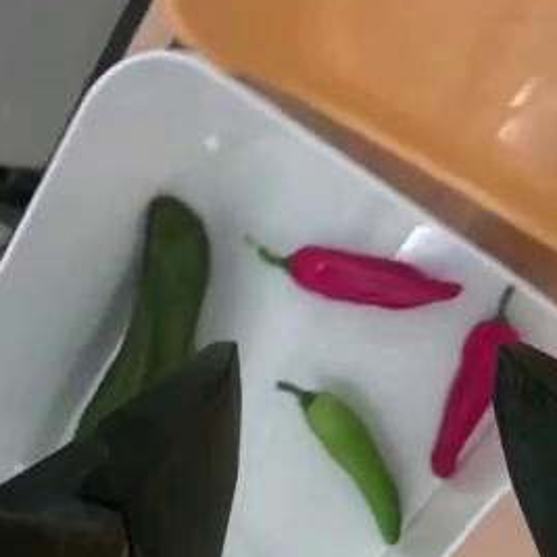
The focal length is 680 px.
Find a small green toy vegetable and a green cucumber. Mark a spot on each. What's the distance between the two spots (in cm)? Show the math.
Small green toy vegetable: pixel (336, 426), depth ~ 22.0 cm
Green cucumber: pixel (157, 349), depth ~ 21.8 cm
Gap across the image ~ 6.3 cm
Depth gap = 22.0 - 21.8 = 0.2 cm
Total distance = sqrt(gap across the image**2 + depth gap**2) = sqrt(6.3**2 + 0.2**2) = 6.3 cm
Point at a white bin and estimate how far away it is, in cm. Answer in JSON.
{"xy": [176, 134], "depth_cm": 20.0}
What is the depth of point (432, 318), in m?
0.219
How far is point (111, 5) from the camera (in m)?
1.186
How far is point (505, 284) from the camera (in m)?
0.210
